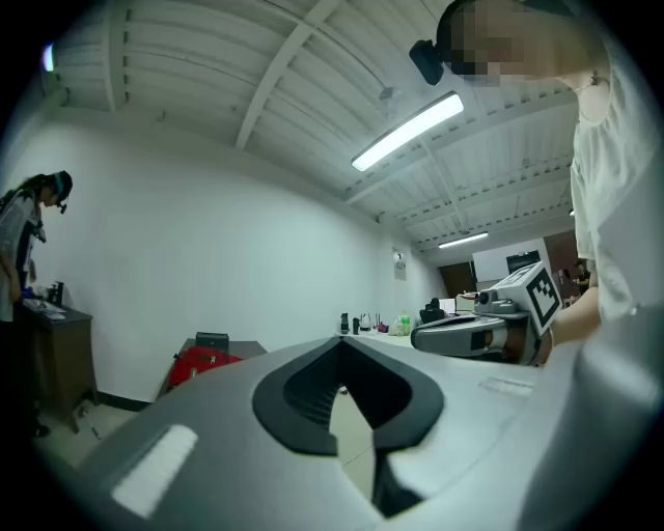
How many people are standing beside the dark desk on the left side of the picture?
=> One person
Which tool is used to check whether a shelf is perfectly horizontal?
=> A spirit level
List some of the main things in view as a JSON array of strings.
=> ["strip lights", "white wall", "red bag", "dark desk", "white box with a black-and-white pattern", "grey gripper"]
Find how much deeper the point at (438, 317) is than the point at (283, 172) in this image. Measure in meters. Tell me briefly.
=> 0.78 m.
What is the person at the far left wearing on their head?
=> It is a headband with a small dark device at the front.
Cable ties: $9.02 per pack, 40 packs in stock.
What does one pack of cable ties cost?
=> $9.02 per pack
Depth to the lit strip light at pixel (406, 132), please. Measure in meters. Use a full sentence.
=> The camera is 1.02 m from the lit strip light at pixel (406, 132).
